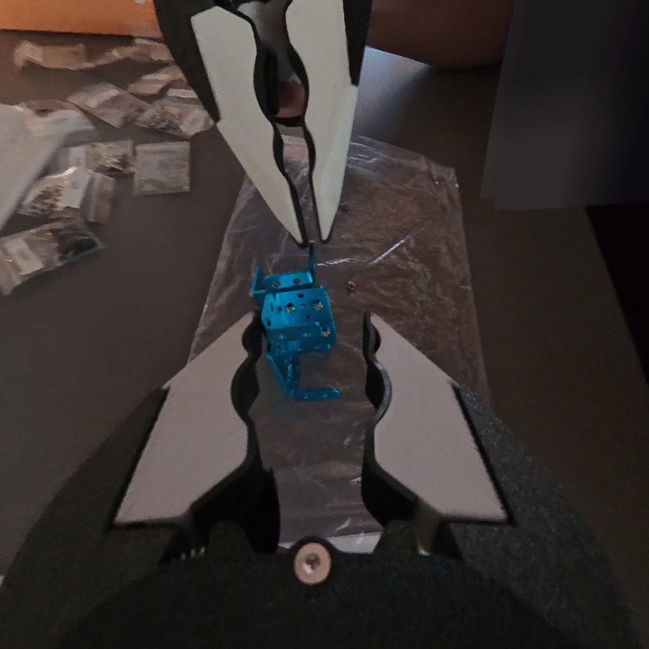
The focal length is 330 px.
**Question:** Estimate how far from the lens the point at (364, 621) is.
**Answer:** 4.3 centimetres

**Question:** Give the depth of the point at (450, 484) relative to the camera.
**Answer:** 6.6 centimetres

**Question:** Where along the depth axis is the point at (114, 273), counting from the camera?
**Answer:** 21.3 centimetres

**Question:** Give me the depth of the point at (606, 537).
**Answer:** 16.5 centimetres

**Question:** How far away from the viewer does the point at (144, 15) sit?
**Answer:** 34.4 centimetres

